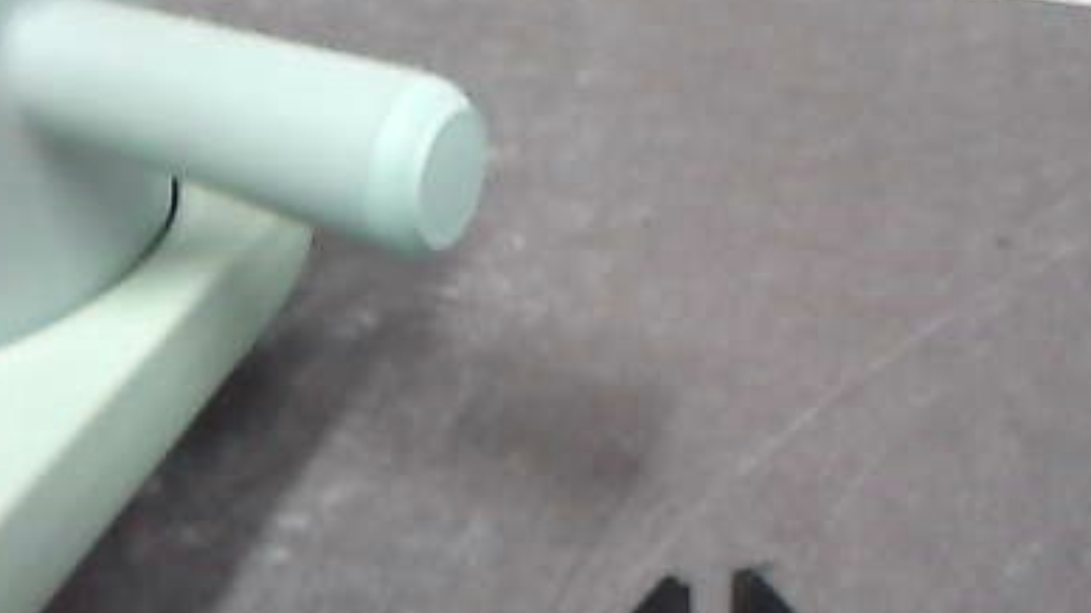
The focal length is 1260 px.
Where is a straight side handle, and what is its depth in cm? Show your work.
Position in the image: (237, 119)
Edges: (220, 190), (262, 35)
Span in the image = sqrt((262 - 220)^2 + (190 - 35)^2) = 161 px
Actual span ≈ 2.8 cm
Distance from the camera = focal length * actual span / span in the image = 1260 * 2.8 / 161 = 21.9 cm
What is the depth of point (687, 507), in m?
0.318
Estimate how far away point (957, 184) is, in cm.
49.0
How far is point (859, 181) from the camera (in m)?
0.483
